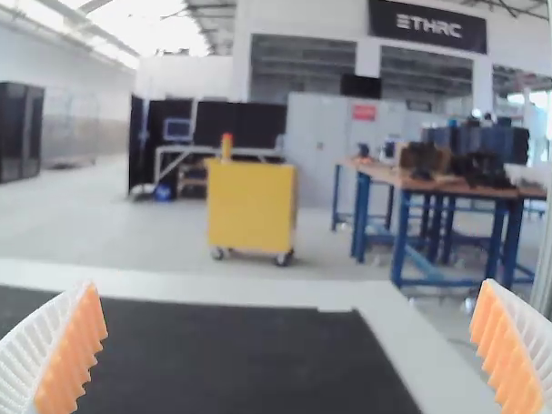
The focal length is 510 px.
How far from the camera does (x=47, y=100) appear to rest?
6.187 metres

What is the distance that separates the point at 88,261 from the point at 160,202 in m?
2.427

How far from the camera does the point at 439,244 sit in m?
4.044

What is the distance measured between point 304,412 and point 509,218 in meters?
2.666

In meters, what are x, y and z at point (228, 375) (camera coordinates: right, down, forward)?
(-0.064, 0.224, 0.636)

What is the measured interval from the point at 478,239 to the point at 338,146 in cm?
229.1

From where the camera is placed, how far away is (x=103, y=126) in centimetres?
747.0

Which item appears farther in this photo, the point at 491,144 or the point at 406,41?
the point at 406,41

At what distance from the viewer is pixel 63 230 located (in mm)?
3857

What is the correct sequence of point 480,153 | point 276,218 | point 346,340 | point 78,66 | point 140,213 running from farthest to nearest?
point 78,66
point 140,213
point 276,218
point 480,153
point 346,340

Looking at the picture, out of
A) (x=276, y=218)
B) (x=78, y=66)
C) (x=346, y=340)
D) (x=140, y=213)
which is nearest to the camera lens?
(x=346, y=340)

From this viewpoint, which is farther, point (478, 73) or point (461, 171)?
point (478, 73)

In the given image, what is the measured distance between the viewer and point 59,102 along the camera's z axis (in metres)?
6.419

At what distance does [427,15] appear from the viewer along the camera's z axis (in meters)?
5.611

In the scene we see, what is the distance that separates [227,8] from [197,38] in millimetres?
642

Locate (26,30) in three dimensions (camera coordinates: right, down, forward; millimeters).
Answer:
(-3244, -2316, 5317)

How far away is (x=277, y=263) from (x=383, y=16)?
3685 mm

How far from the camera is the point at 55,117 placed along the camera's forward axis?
642.3 centimetres

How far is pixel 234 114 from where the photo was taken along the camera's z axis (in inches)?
214.58

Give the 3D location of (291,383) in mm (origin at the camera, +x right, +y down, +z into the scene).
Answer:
(20, 230, 620)

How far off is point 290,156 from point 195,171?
1100 millimetres

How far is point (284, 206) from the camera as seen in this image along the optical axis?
11.510ft
